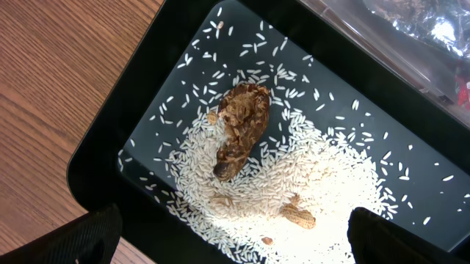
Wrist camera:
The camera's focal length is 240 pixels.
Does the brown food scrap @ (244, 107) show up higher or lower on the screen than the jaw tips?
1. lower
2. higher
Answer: 2
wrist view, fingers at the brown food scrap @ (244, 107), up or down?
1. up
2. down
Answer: 1
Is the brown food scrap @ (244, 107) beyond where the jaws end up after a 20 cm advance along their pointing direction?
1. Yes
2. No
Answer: 2
